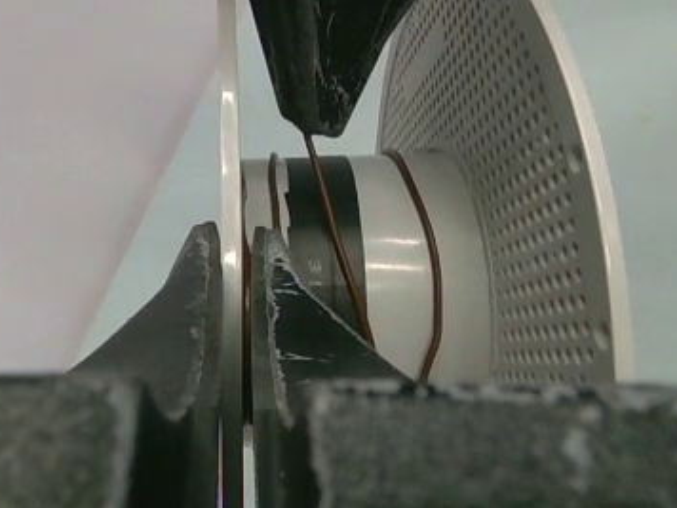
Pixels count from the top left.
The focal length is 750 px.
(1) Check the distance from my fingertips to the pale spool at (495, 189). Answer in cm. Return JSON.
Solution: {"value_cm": 7.1}
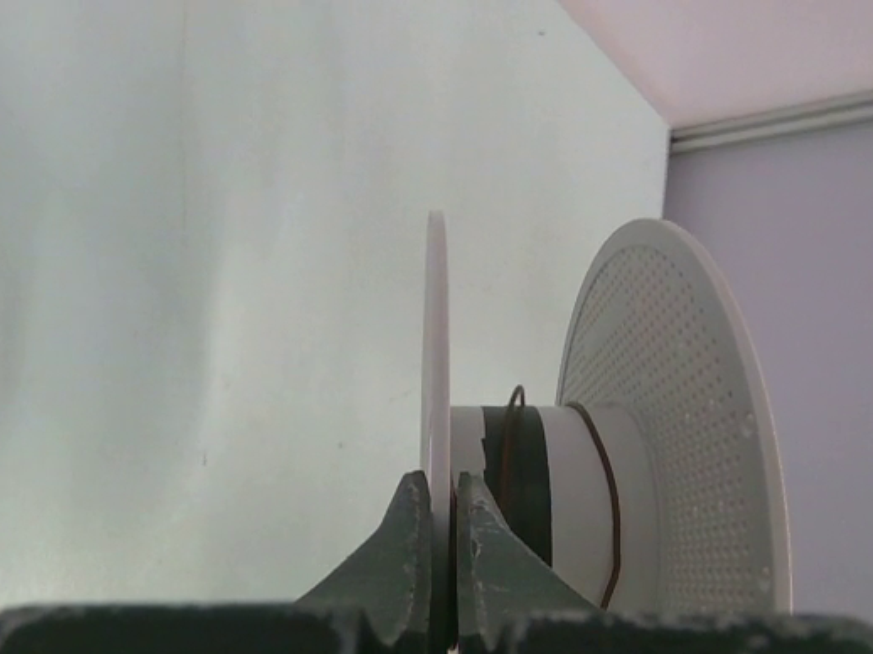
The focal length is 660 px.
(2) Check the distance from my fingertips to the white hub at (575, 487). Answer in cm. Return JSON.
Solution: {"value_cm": 5.0}
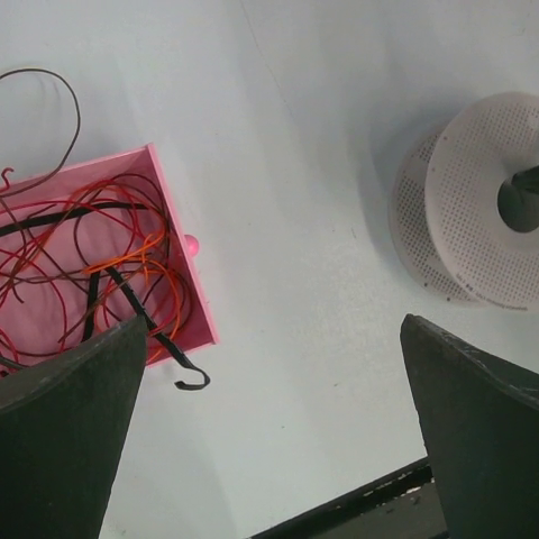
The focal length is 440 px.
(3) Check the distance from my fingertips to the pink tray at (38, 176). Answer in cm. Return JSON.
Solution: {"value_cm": 22.5}
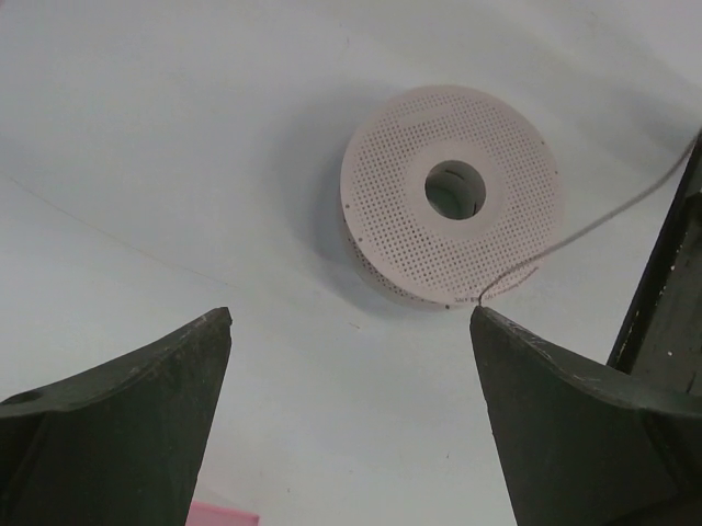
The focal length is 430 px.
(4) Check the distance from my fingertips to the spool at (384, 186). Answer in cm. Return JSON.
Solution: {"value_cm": 22.7}
